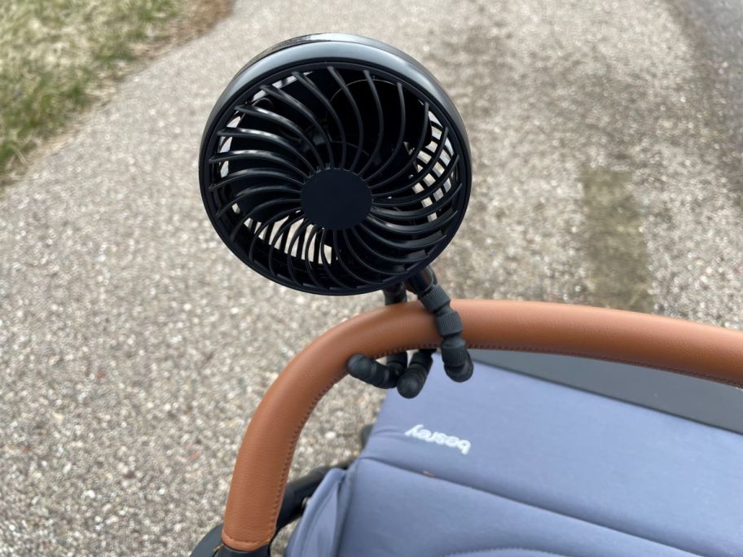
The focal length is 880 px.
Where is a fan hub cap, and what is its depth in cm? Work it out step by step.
Pixel: (336, 199)
Endpoints: (301, 195), (371, 203)
Apparent size = sqrt((371 - 301)^2 + (203 - 195)^2) = 70 px
True size ≈ 3.5 cm
Depth = focal length * true size / apparent size = 880 * 3.5 / 70 = 44.0 cm
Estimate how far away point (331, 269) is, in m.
0.483
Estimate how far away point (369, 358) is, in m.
0.527
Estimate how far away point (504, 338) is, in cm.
52.7
